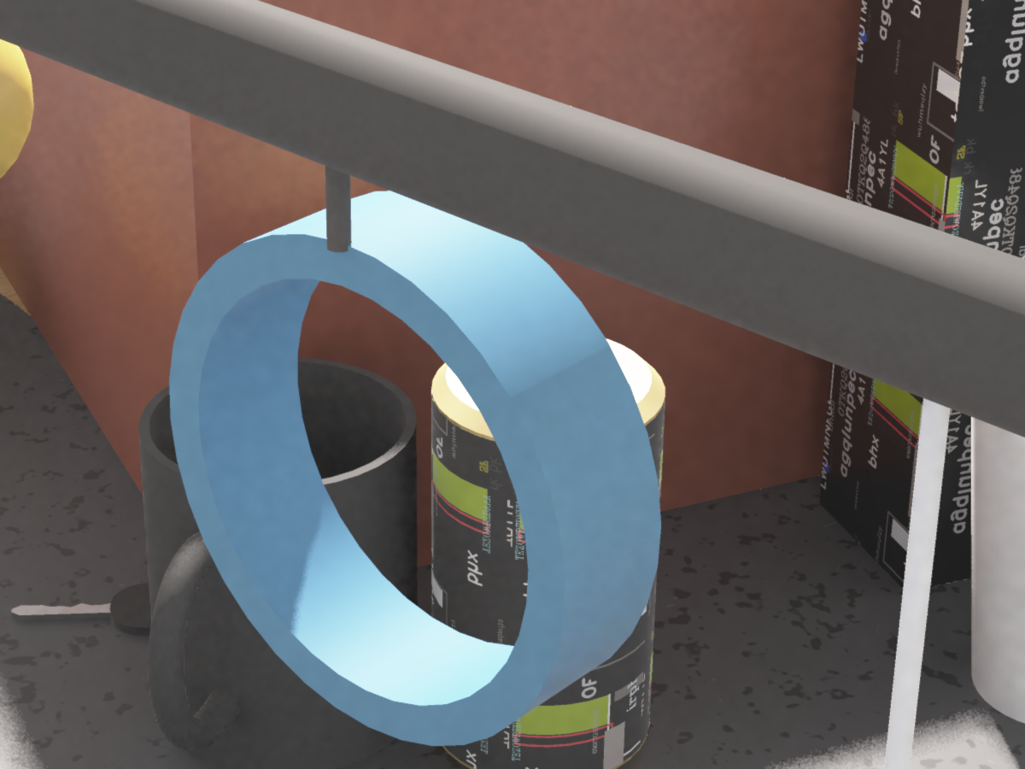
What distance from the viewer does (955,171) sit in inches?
28.81

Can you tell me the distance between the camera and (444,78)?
0.34 meters

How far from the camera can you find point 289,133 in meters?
0.36

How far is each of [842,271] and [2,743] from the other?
48.2 centimetres

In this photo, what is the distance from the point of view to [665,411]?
0.83 m

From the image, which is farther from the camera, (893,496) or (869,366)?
(893,496)

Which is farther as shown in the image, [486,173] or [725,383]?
[725,383]

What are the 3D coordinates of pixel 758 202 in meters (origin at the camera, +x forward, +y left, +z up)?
(0.309, -0.032, 0.024)

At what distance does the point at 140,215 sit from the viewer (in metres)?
0.78

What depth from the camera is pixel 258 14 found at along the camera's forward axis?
36.8cm

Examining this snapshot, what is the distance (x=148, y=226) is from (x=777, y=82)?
21.1 cm

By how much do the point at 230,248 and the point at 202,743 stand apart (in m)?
0.15

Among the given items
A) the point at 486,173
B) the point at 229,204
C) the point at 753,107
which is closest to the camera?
the point at 486,173

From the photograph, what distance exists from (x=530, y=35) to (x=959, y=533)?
0.725 ft

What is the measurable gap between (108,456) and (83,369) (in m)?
0.04

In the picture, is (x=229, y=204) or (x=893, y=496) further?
(x=893, y=496)

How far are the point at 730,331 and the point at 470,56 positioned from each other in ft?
0.49

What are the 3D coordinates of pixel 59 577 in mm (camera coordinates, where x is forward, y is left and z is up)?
(804, 152, -65)

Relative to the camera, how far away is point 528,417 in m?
0.36

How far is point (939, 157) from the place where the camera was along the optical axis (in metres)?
0.74

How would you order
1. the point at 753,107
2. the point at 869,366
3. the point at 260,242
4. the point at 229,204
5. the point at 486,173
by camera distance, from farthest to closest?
the point at 753,107, the point at 229,204, the point at 260,242, the point at 486,173, the point at 869,366

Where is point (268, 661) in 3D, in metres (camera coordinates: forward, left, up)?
(0.690, 0.070, -0.080)

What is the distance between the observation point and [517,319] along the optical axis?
0.37 m
